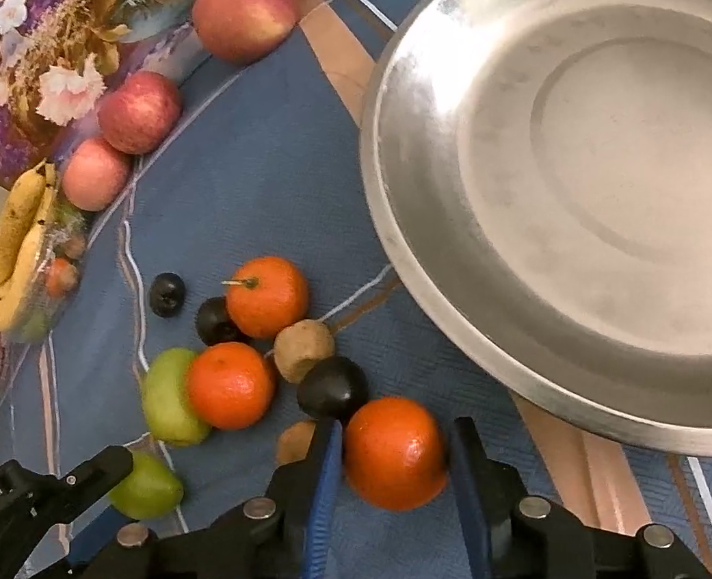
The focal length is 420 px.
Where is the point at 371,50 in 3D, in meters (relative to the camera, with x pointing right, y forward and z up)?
(0.006, 0.196, 0.127)

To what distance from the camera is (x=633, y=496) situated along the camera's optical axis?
95mm

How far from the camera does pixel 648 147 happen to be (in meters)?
0.122

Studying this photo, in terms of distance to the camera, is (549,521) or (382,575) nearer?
(549,521)

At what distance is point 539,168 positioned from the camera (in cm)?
14.3

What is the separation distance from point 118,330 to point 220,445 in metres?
0.143

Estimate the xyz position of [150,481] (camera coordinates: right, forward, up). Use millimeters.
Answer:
(-102, 171, -90)

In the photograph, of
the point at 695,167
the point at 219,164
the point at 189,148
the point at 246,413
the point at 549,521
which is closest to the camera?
the point at 549,521

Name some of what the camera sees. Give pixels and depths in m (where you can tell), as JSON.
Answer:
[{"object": "big metal plate", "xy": [653, 413], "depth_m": 0.081}, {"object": "brown fruit", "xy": [304, 350], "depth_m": 0.155}, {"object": "dark plum", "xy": [333, 387], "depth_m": 0.144}, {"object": "flower painting", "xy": [17, 16]}, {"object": "bananas", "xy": [17, 249]}]

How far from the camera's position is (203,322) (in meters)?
0.186

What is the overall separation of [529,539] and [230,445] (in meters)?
0.155

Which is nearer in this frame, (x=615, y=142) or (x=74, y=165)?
(x=615, y=142)

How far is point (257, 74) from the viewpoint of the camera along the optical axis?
10.18 inches

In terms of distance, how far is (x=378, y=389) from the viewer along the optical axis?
0.152m

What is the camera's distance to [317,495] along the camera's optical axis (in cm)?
8.0

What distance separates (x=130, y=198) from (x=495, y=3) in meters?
0.298

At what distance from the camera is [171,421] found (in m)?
0.173

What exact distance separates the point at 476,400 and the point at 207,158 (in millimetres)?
224
